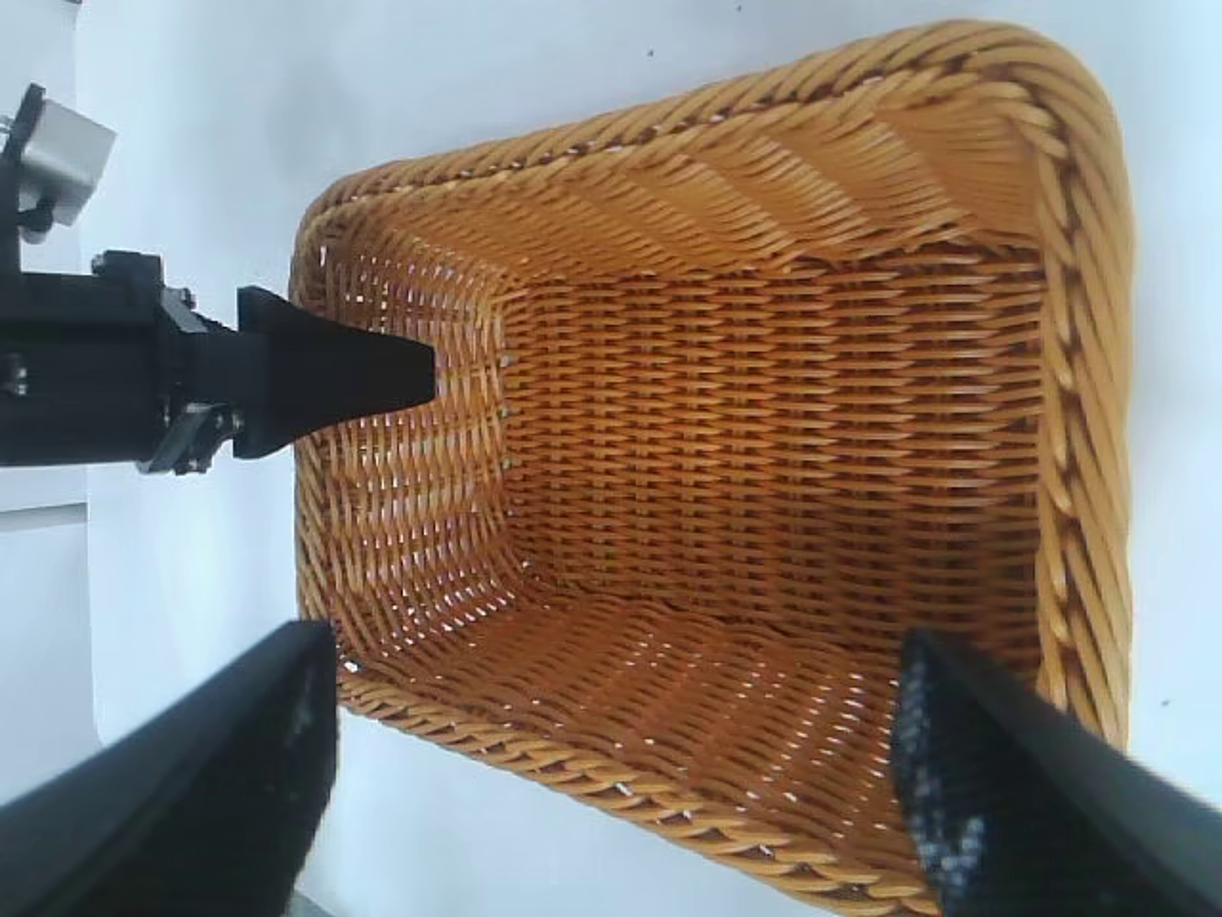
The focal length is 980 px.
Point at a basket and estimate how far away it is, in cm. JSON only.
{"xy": [778, 333], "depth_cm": 32.2}
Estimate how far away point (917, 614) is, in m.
0.293
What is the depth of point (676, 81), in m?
0.349
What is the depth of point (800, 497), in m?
0.318
